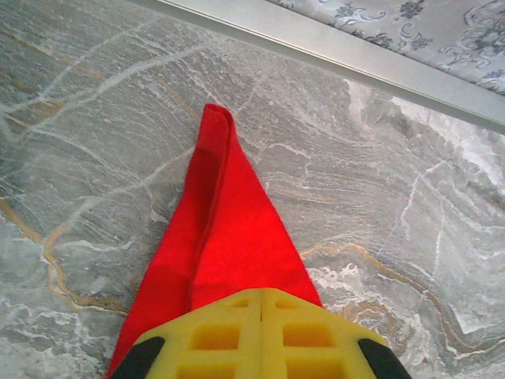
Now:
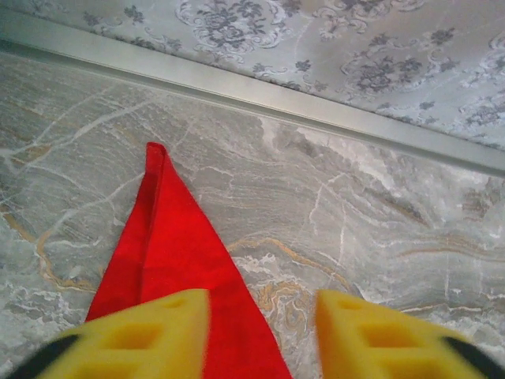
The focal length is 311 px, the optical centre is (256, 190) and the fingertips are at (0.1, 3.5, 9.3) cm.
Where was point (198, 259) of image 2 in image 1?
[265, 271]
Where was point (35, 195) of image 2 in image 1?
[41, 174]
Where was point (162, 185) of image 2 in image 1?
[227, 165]
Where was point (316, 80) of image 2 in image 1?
[418, 34]
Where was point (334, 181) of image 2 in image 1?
[433, 171]
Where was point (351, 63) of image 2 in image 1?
[485, 6]
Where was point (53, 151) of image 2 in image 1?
[67, 111]
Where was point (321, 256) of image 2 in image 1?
[412, 268]
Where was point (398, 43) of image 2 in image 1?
out of view
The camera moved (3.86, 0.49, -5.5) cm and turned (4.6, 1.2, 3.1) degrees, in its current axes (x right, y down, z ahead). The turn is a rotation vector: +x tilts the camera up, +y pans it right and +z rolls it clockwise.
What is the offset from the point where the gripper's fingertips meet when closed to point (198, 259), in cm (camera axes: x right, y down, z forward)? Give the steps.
In image 1: (265, 271)
Lens distortion: small
Corrected for the turn = (265, 271) rotated by (-4.6, -1.2, -3.1) degrees = (264, 298)
Disparity in x = 264 - 198 = 66 px
Pixels from centre = 264 - 256 = 8 px
Depth = (focal length * move right - pixels from centre * move ahead) / disparity = (311 * 3.86 - 8 * (-5.5)) / 66 = (1200.46 - (-44)) / 66 = 1244.46 / 66 = 18.9 cm
Right of the camera = (x - centre x) * depth / focal length = (198 - 256) * 18.9 / 311 = -3.5 cm
Down from the camera = (y - centre y) * depth / focal length = (259 - 190) * 18.9 / 311 = 4.2 cm
Offset = (right, down, depth) - fingertips = (-3.5, 4.2, 18.9) - (0.1, 3.5, 9.3) = (-3.6, 0.7, 9.6) cm
Would the fingertips close on that exact spot? no
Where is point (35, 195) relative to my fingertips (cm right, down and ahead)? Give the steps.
In image 1: (41, 174)
Lens distortion: small
Corrected for the turn = (41, 174) rotated by (-4.6, -1.2, -3.1) degrees = (31, 211)
Disparity in y = 211 - 195 = 16 px
Pixels from centre = 211 - 190 = 21 px
Depth = (focal length * move down - pixels from centre * move ahead) / disparity = (311 * 0.49 - 21 * (-5.5)) / 16 = (152.39 - (-115.5)) / 16 = 267.89 / 16 = 16.7 cm
Right of the camera: about -12.0 cm
Down from the camera: about 0.3 cm
Offset = (right, down, depth) - fingertips = (-12.0, 0.3, 16.7) - (0.1, 3.5, 9.3) = (-12.1, -3.2, 7.4) cm
Would the fingertips close on that exact spot? no
